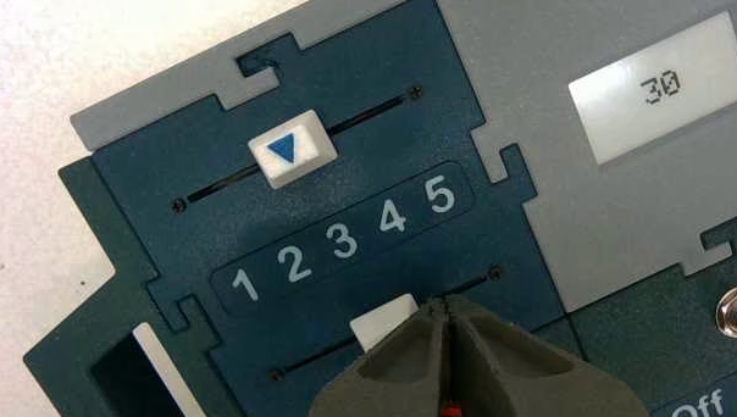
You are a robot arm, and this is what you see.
Range to pixel (520, 132) in centimeters? A rough figure will do. Tell me briefly. -> About 14 centimeters.
the depth at pixel (165, 154) in centimeters? A rough figure will do. Tell me briefly. -> It's 15 centimeters away.
What depth does the camera see the dark blue-grey panel at (200, 237) at in centimeters? A rough figure will do. Tell me briefly. -> I'd estimate 15 centimeters.
Pixel (337, 105) is how far from the camera in centimeters? A rough figure will do. Tell me briefly. -> 14 centimeters or so.
